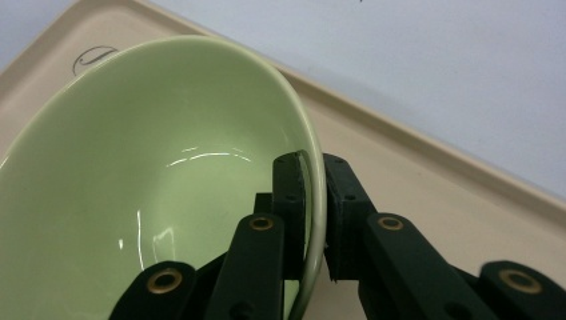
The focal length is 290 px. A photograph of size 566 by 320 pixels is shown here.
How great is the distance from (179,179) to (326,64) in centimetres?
10.3

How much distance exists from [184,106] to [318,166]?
0.193ft

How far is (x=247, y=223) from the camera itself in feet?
0.224

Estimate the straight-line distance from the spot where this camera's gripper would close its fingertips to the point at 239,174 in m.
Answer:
0.033

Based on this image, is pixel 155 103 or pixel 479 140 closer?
pixel 155 103

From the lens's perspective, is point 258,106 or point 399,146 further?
point 399,146

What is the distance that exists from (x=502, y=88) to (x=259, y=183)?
13.0cm

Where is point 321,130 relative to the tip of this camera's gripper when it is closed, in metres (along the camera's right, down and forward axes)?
(0.011, -0.022, 0.040)

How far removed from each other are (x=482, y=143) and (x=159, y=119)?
145 millimetres

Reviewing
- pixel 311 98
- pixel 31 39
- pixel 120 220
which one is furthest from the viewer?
pixel 31 39

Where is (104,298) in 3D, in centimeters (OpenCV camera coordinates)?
(-6.9, 5.4, 11.1)

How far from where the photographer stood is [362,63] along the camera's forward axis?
16.4 cm

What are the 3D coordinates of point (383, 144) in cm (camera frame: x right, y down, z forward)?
(5.0, -0.7, 14.3)

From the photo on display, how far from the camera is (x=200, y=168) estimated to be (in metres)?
0.134

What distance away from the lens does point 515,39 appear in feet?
0.499

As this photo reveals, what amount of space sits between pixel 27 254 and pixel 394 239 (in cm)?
11.1

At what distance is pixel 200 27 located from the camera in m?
0.187

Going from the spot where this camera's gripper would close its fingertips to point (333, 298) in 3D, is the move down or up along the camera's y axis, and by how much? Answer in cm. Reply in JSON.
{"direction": "down", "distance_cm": 5.3}

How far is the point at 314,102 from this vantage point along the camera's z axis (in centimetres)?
15.6

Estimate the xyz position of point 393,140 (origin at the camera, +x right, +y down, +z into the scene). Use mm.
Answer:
(54, -9, 141)

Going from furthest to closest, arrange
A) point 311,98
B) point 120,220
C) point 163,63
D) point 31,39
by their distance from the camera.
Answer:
1. point 31,39
2. point 311,98
3. point 120,220
4. point 163,63

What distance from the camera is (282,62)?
17.4cm

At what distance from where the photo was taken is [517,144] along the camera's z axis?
13.3 cm

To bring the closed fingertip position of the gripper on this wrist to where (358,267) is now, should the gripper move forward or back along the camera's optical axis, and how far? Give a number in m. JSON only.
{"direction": "back", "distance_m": 0.039}

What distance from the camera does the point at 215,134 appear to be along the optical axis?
123 millimetres

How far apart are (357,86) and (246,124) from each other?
0.256 ft
